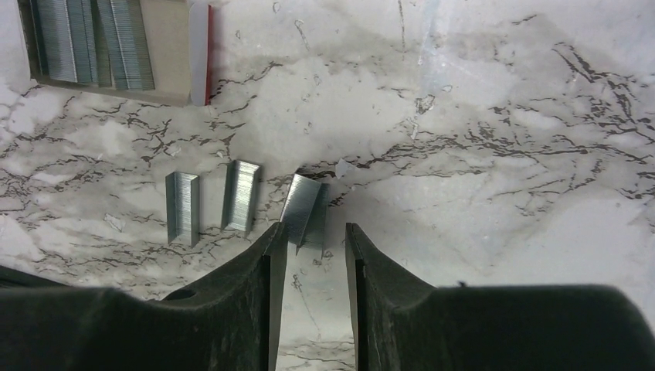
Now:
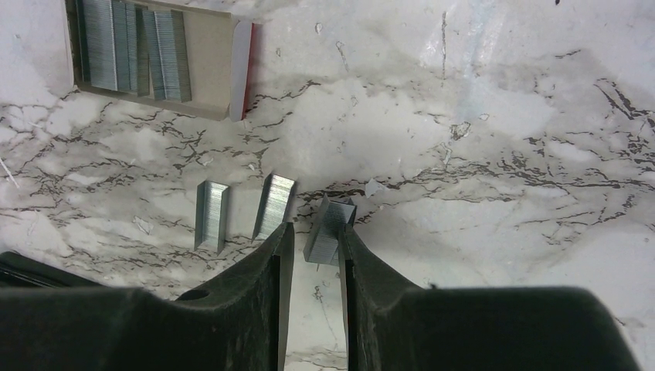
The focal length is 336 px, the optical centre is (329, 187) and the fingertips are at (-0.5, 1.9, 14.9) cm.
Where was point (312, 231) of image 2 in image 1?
[286, 218]
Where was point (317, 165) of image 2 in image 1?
[286, 148]
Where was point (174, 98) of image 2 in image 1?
[137, 88]
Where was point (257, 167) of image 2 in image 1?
[226, 154]
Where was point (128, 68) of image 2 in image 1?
[88, 59]
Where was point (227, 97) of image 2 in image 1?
[189, 83]
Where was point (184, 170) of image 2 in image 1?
[152, 162]
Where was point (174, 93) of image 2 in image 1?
[136, 82]
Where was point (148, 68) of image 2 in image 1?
[108, 58]
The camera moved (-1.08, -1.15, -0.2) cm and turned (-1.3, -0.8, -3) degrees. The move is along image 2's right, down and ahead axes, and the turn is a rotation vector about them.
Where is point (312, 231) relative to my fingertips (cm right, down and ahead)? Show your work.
Match in image 1: (286, 218)
Lens distortion: small
Without the rotation = (286, 218) rotated by (1.3, 0.8, 3) degrees = (289, 208)
Shift in x = 289 - 312 = -23 px
Pixels from centre = 289 - 329 = -40 px
Depth = (focal length * move right - pixels from centre * move ahead) / shift = (336 * (-1.08) - (-40) * (-0.2)) / (-23) = (-362.88 - 8) / (-23) = -370.88 / (-23) = 16.1 cm
Right of the camera = (x - centre x) * depth / focal length = (312 - 329) * 16.1 / 336 = -0.8 cm
Down from the camera = (y - centre y) * depth / focal length = (231 - 187) * 16.1 / 336 = 2.1 cm
From the fingertips = (right, down, depth) - fingertips = (-0.8, 2.1, 16.1) - (-0.5, 1.9, 14.9) = (-0.3, 0.2, 1.2) cm
Between the fingers? maybe
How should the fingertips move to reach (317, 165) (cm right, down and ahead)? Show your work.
Match in image 1: (286, 148)
Lens distortion: small
Without the rotation = (286, 148) rotated by (1.3, 0.8, 3) degrees = (293, 138)
Shift in y = 138 - 165 = -27 px
Pixels from centre = 138 - 187 = -49 px
Depth = (focal length * move down - pixels from centre * move ahead) / shift = (336 * (-1.15) - (-49) * (-0.2)) / (-27) = (-386.4 - 9.8) / (-27) = -396.2 / (-27) = 14.7 cm
Right of the camera = (x - centre x) * depth / focal length = (317 - 329) * 14.7 / 336 = -0.5 cm
Down from the camera = (y - centre y) * depth / focal length = (165 - 187) * 14.7 / 336 = -1.0 cm
From the fingertips = (right, down, depth) - fingertips = (-0.5, -1.0, 14.7) - (-0.5, 1.9, 14.9) = (0.0, -2.9, -0.2) cm
Between the fingers? no
